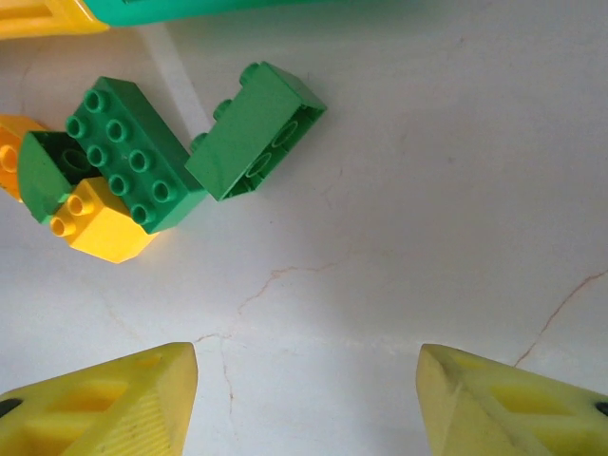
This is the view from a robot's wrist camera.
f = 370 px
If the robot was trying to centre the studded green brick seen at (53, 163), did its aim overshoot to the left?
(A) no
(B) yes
(A)
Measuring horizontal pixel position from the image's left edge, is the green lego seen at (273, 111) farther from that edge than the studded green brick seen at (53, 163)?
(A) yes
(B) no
(A)
